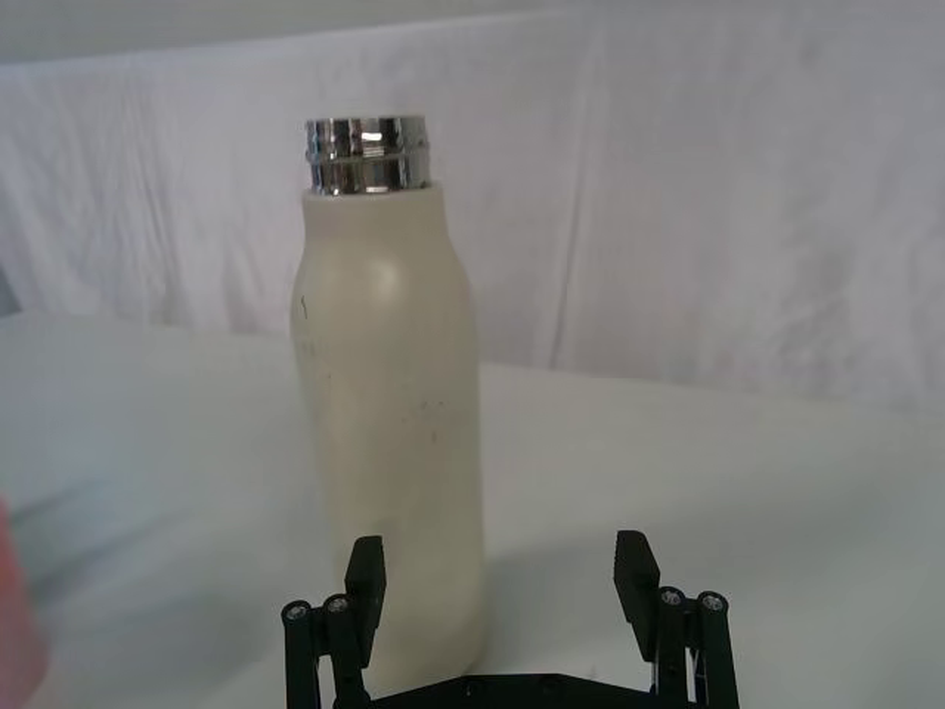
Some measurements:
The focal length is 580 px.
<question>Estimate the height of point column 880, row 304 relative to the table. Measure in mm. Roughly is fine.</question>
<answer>~70 mm</answer>
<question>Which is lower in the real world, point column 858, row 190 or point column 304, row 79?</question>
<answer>point column 858, row 190</answer>
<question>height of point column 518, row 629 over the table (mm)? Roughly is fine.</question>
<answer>~0 mm</answer>
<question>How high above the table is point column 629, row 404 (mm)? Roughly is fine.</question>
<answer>~0 mm</answer>
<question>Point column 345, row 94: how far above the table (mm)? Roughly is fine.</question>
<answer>~251 mm</answer>
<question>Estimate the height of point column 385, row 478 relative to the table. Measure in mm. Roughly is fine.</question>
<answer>~109 mm</answer>
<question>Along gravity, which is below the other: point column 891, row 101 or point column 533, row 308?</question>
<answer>point column 533, row 308</answer>
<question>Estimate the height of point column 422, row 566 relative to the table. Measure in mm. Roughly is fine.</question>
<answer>~69 mm</answer>
